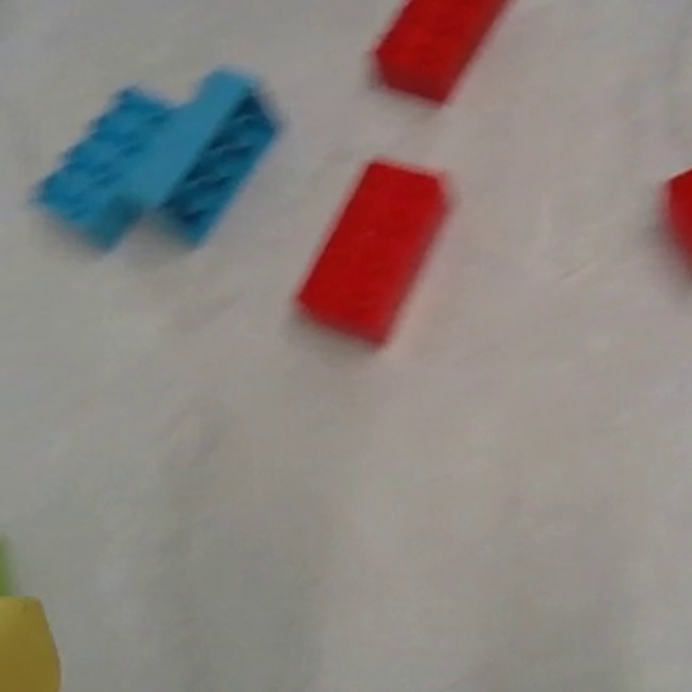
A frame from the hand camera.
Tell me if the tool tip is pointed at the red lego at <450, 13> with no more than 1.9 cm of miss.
No
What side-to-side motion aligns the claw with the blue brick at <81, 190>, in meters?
Left 0.147 m
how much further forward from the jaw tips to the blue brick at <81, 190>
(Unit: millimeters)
About 243 mm
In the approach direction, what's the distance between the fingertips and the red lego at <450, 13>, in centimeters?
About 28.1 cm
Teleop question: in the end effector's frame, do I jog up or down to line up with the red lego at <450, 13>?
Up
